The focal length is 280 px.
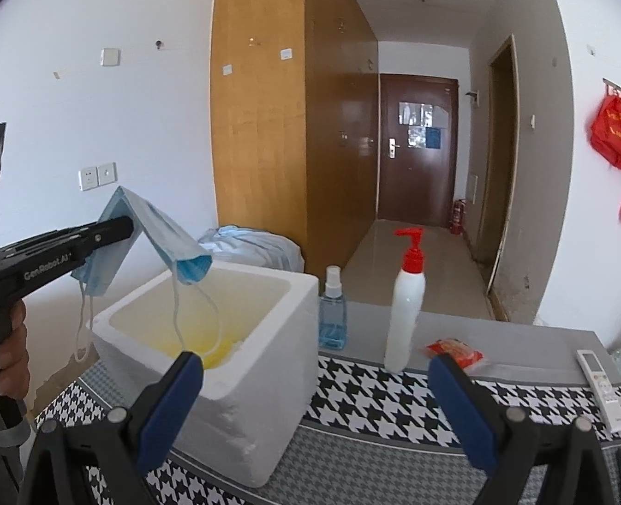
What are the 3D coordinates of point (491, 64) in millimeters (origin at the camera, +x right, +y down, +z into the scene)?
(1616, -1759, 1749)

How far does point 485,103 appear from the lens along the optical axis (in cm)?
218.9

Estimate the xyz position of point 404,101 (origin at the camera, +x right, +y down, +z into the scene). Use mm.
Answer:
(1199, -1988, 3159)

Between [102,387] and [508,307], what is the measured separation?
197.0cm

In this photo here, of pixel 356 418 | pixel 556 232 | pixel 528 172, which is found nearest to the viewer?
pixel 356 418

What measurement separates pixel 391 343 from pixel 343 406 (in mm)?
103

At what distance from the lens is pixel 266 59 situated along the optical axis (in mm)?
1209

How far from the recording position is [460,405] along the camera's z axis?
0.07m

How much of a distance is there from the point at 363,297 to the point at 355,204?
946 mm

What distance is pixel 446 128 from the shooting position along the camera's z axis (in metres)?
3.09

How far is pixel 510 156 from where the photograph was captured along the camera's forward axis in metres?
1.89

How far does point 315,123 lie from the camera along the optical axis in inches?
55.23

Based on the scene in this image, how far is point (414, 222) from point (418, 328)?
138.70 inches

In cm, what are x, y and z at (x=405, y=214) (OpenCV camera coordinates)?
(129.3, -52.8, 370.6)

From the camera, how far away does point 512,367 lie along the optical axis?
0.33 metres

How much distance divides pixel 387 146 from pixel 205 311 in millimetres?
3649

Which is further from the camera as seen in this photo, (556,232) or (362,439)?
(556,232)

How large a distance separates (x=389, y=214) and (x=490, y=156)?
5.890 ft

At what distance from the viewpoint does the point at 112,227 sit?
173mm

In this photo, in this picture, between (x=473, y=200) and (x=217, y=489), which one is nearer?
(x=217, y=489)

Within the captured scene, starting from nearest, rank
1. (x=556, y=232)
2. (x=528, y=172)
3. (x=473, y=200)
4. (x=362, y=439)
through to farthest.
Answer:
(x=362, y=439) → (x=556, y=232) → (x=528, y=172) → (x=473, y=200)

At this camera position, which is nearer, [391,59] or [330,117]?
[330,117]

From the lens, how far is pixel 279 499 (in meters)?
0.19
